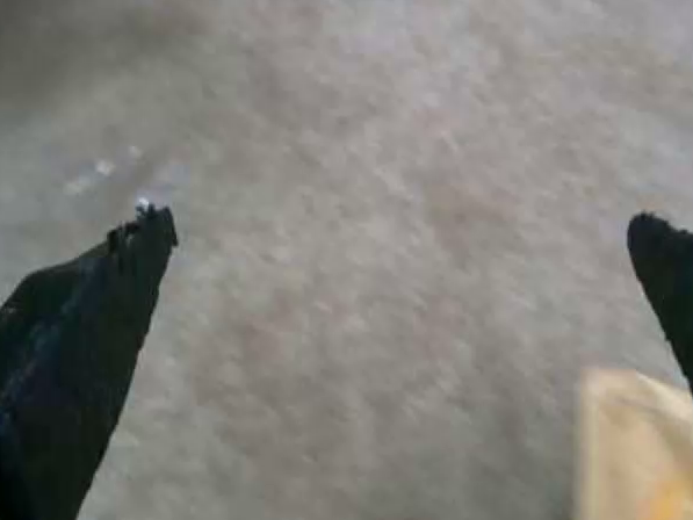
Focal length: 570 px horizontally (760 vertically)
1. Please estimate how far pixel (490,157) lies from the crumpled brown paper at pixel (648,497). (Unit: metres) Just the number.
0.199
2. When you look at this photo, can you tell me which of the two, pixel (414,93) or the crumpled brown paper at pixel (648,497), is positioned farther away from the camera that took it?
pixel (414,93)
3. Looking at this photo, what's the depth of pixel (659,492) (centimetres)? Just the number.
17.0
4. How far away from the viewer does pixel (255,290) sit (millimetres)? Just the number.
284
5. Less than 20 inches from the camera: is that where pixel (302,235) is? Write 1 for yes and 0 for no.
1
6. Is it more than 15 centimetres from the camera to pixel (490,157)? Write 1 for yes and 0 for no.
1
